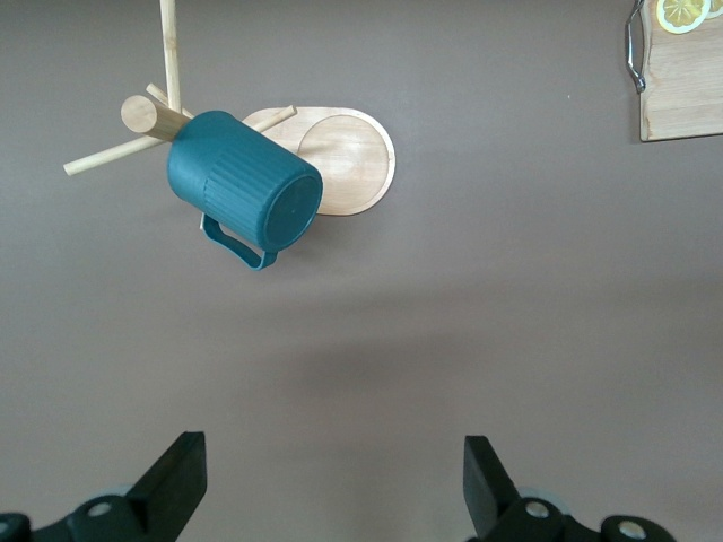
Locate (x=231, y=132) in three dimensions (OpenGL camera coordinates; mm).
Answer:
(-104, 111, -338)

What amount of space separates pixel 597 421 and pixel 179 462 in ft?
2.123

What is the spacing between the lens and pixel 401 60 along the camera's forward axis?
1.793 ft

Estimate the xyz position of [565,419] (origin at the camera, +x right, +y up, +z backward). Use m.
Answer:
(0.288, -0.206, -0.624)

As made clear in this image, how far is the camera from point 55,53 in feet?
1.812

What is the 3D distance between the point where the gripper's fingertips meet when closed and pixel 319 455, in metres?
0.520

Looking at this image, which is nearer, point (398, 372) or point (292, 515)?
point (398, 372)

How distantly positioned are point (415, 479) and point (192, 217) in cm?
49.0

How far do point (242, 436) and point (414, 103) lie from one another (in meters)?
0.521

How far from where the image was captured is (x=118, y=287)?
1.976ft

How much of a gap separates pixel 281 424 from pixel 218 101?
17.73 inches

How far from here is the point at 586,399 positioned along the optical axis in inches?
24.35

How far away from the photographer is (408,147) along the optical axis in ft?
1.851

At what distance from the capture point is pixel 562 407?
2.038ft

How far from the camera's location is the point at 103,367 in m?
0.622

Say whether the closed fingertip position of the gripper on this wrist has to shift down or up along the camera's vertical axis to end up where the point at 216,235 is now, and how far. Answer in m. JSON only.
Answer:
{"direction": "up", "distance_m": 0.099}

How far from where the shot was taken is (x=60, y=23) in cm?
54.6

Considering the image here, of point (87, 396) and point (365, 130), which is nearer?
point (365, 130)

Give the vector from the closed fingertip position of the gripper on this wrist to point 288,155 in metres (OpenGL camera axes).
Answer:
(-0.050, 0.158, -0.183)

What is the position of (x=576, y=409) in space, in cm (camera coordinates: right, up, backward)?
(30.2, -19.1, -62.1)

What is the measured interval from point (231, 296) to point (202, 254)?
0.068 m

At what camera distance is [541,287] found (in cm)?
59.3

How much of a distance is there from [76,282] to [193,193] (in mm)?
379

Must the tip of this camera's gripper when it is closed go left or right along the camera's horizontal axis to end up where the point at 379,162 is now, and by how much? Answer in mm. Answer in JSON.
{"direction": "right", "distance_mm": 28}

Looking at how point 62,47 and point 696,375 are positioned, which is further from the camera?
point 696,375
